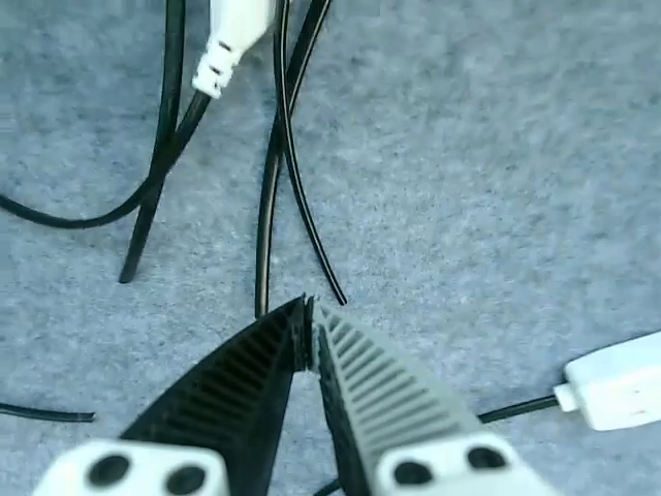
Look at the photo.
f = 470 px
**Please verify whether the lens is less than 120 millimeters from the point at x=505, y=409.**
Nope

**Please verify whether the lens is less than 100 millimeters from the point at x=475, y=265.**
Nope

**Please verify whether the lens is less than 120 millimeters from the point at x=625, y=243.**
Nope

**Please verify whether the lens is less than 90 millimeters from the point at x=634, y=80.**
Nope

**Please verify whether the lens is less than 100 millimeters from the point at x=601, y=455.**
Nope

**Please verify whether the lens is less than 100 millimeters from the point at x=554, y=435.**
Nope

